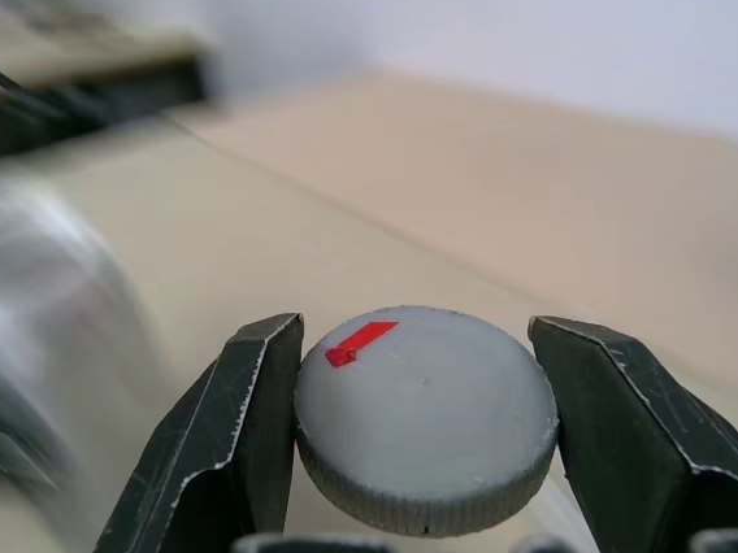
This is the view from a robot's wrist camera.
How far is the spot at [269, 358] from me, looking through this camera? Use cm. 7.9 centimetres from the camera.
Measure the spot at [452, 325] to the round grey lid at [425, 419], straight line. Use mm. Best guess: 25 millimetres.
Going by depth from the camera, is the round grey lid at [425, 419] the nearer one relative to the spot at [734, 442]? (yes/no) no
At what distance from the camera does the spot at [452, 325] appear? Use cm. 10.2 centimetres or so.
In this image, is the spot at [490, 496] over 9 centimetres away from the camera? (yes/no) no
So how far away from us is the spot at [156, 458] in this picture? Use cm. Maybe 6.1 centimetres.
